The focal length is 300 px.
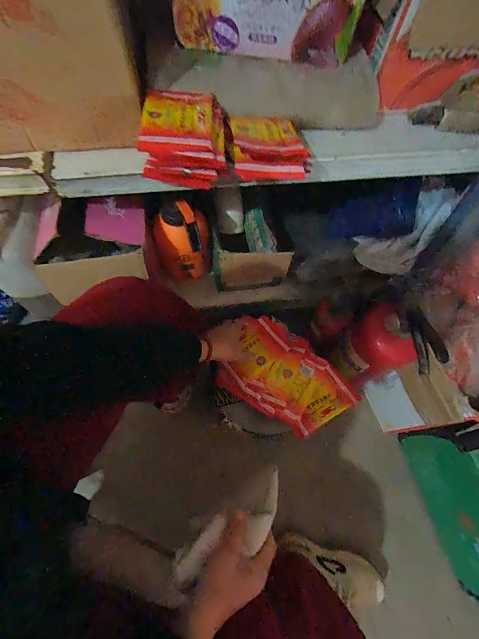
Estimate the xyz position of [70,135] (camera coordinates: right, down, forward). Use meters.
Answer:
(-0.278, -0.303, 0.492)

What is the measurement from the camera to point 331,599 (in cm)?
57.9

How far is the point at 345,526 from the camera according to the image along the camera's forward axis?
2.552 ft

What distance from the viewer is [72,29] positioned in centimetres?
52.5

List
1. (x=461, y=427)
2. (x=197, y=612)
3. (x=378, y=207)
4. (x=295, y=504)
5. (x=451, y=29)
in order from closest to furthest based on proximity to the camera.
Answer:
1. (x=197, y=612)
2. (x=451, y=29)
3. (x=461, y=427)
4. (x=378, y=207)
5. (x=295, y=504)

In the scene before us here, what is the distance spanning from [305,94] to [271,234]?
0.267 m

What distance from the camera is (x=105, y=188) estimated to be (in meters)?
0.481

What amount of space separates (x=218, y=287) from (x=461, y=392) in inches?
22.85

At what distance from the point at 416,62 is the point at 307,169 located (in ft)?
1.017

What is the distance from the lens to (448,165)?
0.524 meters

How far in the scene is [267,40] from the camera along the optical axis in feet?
1.610

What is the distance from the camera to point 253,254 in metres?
0.650

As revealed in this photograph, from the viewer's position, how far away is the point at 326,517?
0.803 metres

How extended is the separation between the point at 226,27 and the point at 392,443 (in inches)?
37.47

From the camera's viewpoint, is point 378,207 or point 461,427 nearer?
point 461,427

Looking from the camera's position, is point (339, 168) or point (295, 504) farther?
point (295, 504)

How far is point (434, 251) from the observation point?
25.82 inches

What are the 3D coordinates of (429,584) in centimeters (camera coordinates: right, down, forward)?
(56.1, 78.3, 88.3)

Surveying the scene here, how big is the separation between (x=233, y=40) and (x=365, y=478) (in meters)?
0.999

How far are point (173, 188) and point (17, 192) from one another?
9.91 inches

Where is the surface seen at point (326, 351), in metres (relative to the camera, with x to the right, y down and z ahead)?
(0.216, 0.080, 0.738)

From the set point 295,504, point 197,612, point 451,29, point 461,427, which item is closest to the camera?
point 197,612

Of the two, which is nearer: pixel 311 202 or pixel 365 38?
pixel 365 38
